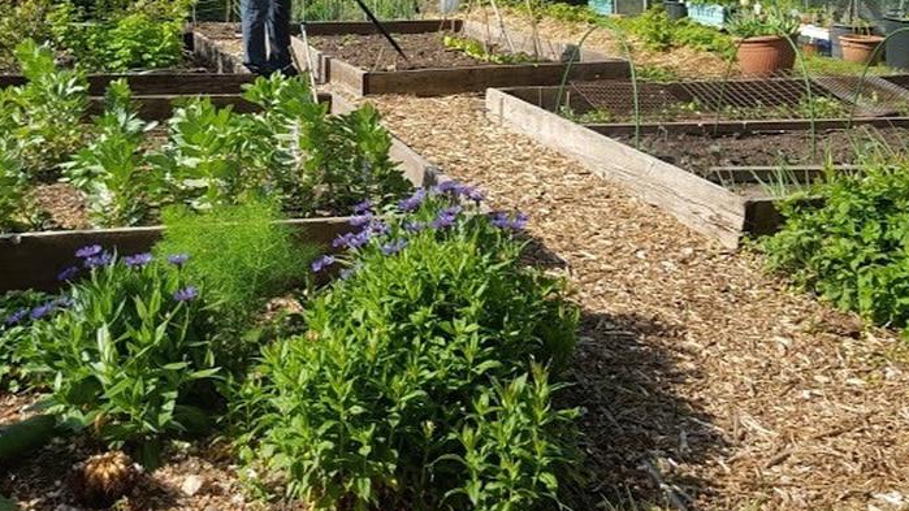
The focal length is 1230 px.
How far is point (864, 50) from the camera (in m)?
10.836
